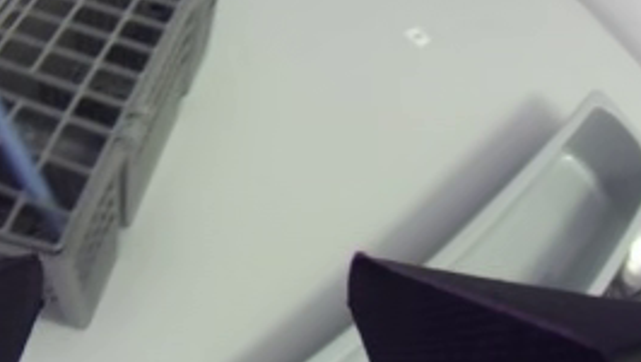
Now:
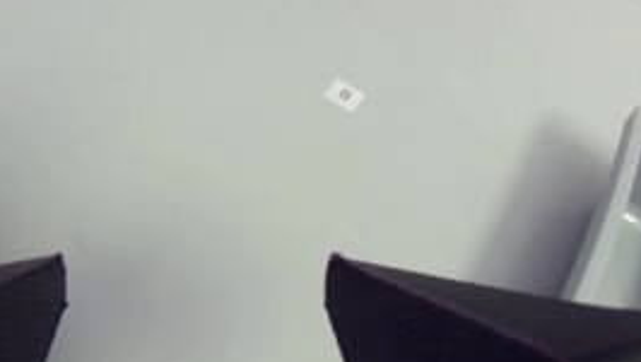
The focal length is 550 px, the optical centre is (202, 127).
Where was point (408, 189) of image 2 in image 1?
[441, 97]
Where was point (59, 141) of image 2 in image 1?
[234, 3]
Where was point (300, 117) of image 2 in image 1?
[385, 38]
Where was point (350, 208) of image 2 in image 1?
[406, 94]
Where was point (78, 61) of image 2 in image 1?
out of view
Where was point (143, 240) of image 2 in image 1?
[282, 70]
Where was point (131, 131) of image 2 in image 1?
[281, 12]
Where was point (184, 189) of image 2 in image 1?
[310, 52]
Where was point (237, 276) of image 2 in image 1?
[335, 106]
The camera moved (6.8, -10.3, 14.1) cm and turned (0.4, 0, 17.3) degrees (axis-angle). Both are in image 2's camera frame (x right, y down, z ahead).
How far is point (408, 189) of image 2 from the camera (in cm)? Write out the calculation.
Same point in image 1: (441, 97)
Lens distortion: too large to triangulate
Depth ≈ 24.7 cm
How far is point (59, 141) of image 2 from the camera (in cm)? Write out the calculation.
Same point in image 1: (234, 3)
Lens distortion: small
With the camera's turn undone = (234, 3) rotated by (-0.4, 0, -17.3) degrees = (196, 3)
Shift in y = 3 − 141 = -138 px
Pixels from centre = 3 − 127 = -124 px
Depth = (focal length × move down − pixels from centre × move ahead) / shift = (550 × (-10.3) − (-124) × 14.1) / (-138) = (-5665 − (-1748.4)) / (-138) = -3916.6 / (-138) = 28.4 cm
